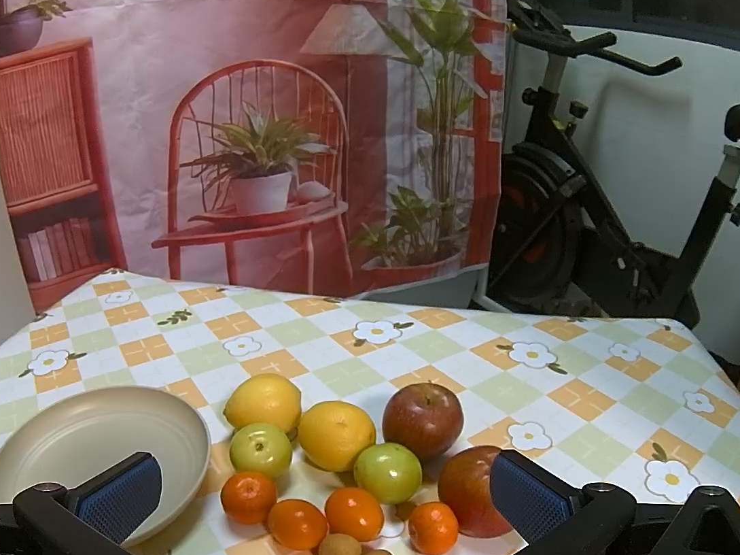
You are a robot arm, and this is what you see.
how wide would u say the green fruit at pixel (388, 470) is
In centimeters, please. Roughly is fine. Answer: 5
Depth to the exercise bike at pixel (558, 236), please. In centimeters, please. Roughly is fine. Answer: 132
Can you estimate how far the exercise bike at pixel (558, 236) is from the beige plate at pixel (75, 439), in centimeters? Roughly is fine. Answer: 132
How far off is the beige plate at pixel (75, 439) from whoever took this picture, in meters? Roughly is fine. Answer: 0.42
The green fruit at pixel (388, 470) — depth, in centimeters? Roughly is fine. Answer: 35
